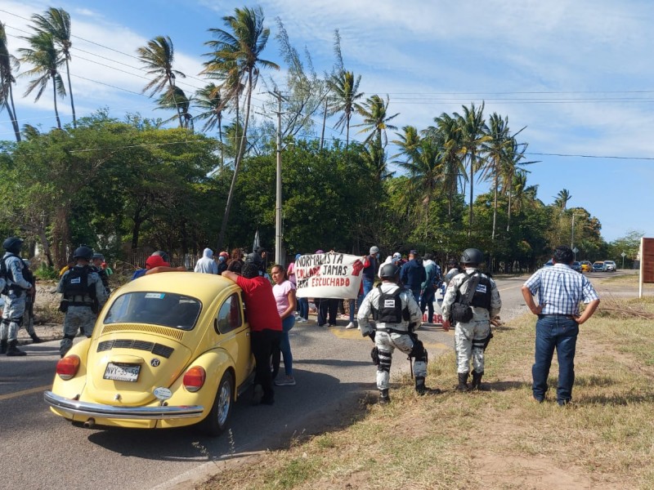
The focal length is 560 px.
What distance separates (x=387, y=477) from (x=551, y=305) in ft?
9.61

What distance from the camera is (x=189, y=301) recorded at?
19.4 feet

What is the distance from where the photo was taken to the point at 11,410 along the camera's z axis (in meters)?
6.28

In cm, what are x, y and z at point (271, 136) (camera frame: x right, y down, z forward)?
(-439, -862, 4434)

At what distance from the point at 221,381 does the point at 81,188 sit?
2555 cm

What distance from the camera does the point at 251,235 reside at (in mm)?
37750

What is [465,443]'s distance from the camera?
5164 mm

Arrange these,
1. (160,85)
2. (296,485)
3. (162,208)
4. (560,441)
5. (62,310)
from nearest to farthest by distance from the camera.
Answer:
(296,485), (560,441), (62,310), (162,208), (160,85)

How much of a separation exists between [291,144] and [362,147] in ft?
20.2

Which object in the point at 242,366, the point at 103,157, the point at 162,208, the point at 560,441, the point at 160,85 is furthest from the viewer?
the point at 160,85

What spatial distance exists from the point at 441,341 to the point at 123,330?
7745mm

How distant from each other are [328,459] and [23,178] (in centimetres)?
2529

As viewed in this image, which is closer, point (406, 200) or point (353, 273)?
point (353, 273)

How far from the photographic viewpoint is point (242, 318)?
662 cm

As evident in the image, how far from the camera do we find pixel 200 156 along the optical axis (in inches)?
1439

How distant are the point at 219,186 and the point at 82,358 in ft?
109

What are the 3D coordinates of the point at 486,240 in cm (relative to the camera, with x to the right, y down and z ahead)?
(1434, -41, 5025)

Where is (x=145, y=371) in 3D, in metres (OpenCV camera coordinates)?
(-1.67, 1.17, 5.15)

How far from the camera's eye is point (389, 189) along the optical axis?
2052 inches

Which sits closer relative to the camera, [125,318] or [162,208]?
[125,318]

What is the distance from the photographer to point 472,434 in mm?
5441

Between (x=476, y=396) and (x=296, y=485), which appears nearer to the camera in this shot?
(x=296, y=485)

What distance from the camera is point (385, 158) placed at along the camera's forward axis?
46094 mm
